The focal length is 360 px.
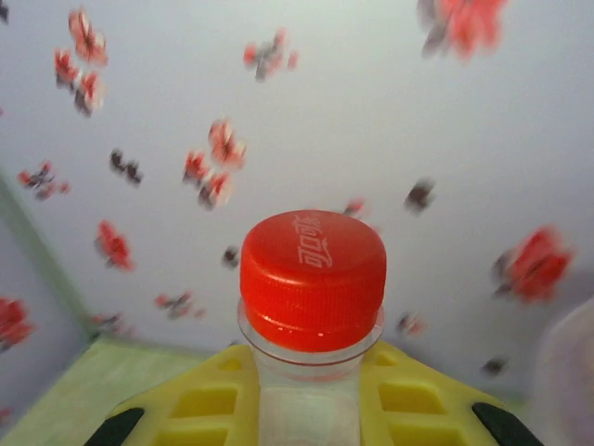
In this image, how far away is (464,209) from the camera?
45.9cm

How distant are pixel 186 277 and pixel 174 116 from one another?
0.313 m

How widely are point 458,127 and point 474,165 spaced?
0.168 ft

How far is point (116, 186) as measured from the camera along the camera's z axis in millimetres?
633

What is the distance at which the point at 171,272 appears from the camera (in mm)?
703

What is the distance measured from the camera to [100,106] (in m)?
0.556

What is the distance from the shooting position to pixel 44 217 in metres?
0.740

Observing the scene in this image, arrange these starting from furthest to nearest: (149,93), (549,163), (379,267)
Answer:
(149,93) → (549,163) → (379,267)

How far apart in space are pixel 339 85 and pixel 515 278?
1.134ft

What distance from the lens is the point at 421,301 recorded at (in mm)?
552

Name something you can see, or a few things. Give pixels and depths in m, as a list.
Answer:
- red-capped cola bottle [313,280]: 0.068 m

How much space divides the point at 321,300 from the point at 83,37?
60.3 cm

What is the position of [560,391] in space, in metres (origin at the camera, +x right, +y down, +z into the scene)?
(0.197, 0.127, 0.270)

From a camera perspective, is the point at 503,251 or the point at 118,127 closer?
the point at 503,251

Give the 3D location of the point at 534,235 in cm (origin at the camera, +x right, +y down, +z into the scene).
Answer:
(29.3, 1.5, 44.8)

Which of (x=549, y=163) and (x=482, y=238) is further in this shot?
(x=482, y=238)

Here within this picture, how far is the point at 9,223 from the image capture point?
0.725m

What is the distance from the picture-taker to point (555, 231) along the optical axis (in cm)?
43.6
